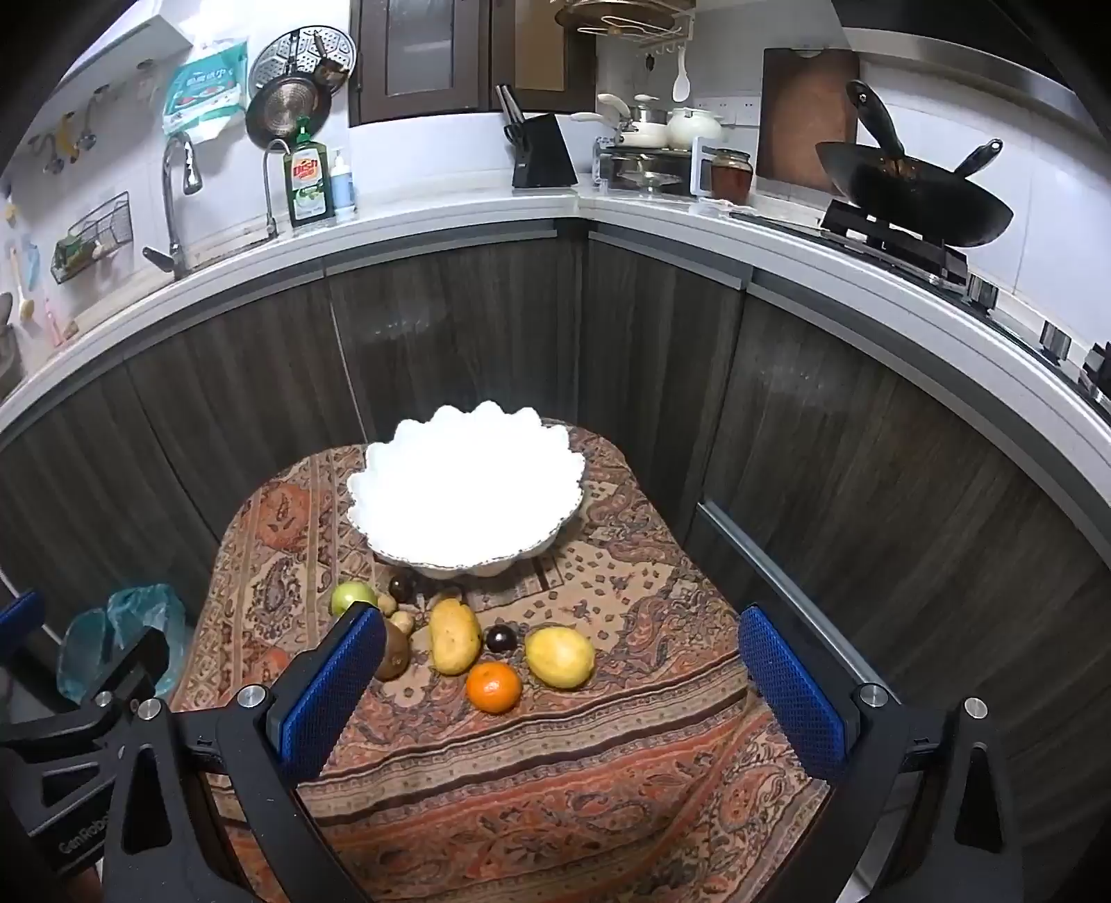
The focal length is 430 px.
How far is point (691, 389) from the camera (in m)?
0.57
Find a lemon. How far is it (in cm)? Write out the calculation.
Position in the image: (557, 653)
Endpoints: (525, 657), (594, 657)
Apparent size = 594 - 525 = 69 px
Physical size: about 5.9 cm
Depth = focal length * physical size / apparent size = 430 * 5.9 / 69 = 36.8 cm
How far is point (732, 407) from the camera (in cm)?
51.0
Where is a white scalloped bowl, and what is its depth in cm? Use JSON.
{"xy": [464, 493], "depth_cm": 55.1}
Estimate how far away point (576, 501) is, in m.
0.46
